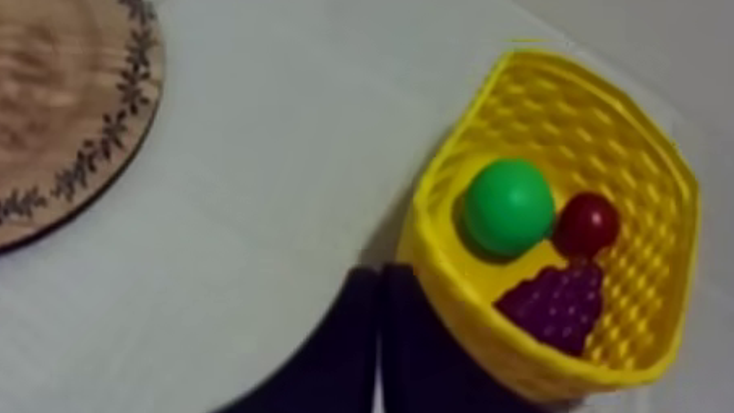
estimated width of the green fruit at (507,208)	0.063 m
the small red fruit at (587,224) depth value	0.441 m
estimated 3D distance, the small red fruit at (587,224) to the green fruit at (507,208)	0.072 m
